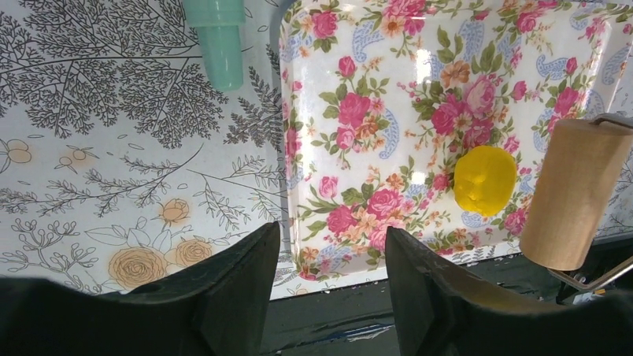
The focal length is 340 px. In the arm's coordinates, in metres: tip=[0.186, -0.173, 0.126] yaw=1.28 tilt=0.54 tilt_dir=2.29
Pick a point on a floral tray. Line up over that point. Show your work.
Floral tray: at (423, 79)
Going straight down, the gripper lands at: (287, 160)
Gap right in the image: about 0.107 m
Gap up in the image: about 0.052 m
Image right, in the arm's axes = (cos(yaw), sin(yaw)) = (cos(1.28), sin(1.28)) = (0.287, 0.958)
Image up, in the arm's axes = (-sin(yaw), cos(yaw)) = (-0.958, 0.287)
Move = gap right * image right + gap up * image up = 0.107 * (0.287, 0.958) + 0.052 * (-0.958, 0.287) = (-0.019, 0.117) m
Target = tip + move = (0.186, -0.173) + (-0.019, 0.117) = (0.167, -0.056) m
Distance to move = sqrt((-0.019)^2 + 0.117^2) = 0.119 m
Lined up before moving (within 0.02 m)? 0.119 >= 0.02, so no
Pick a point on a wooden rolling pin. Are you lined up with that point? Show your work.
Wooden rolling pin: at (590, 147)
Going straight down, the gripper lands at: (287, 160)
Gap right in the image: about 0.158 m
Gap up in the image: about 0.023 m
Image right, in the arm's axes = (cos(yaw), sin(yaw)) = (cos(1.28), sin(1.28)) = (0.287, 0.958)
Image up, in the arm's axes = (-sin(yaw), cos(yaw)) = (-0.958, 0.287)
Move = gap right * image right + gap up * image up = 0.158 * (0.287, 0.958) + 0.023 * (-0.958, 0.287) = (0.023, 0.158) m
Target = tip + move = (0.186, -0.173) + (0.023, 0.158) = (0.209, -0.015) m
Distance to move = sqrt(0.023^2 + 0.158^2) = 0.160 m
Lined up (within 0.02 m)? 0.160 >= 0.02, so no
